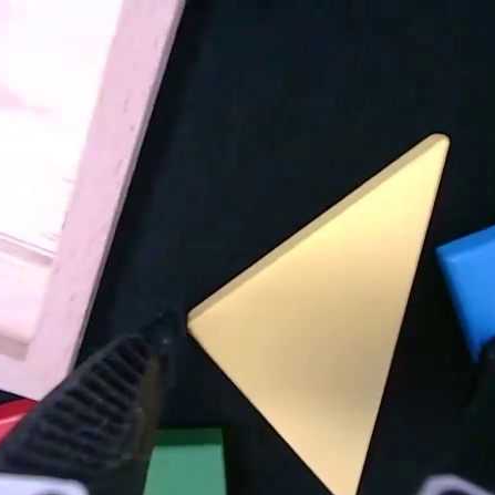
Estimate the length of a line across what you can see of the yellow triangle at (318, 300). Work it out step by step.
Actual size ~ 4.1 cm
Endpoints: (234, 278), (401, 323)
Size in the image = sqrt((401 - 234)**2 + (323 - 278)**2) = 173 px
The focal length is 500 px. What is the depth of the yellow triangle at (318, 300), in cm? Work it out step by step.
Distance from the camera = focal length * actual size / size in the image = 500 * 4.1 / 173 = 11.8 cm
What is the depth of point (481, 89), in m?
0.105
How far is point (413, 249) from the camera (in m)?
0.113
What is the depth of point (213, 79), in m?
0.105
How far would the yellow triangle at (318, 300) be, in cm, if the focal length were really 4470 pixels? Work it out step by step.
Distance from the camera = focal length * actual size / size in the image = 4470 * 4.1 / 173 = 105.9 cm
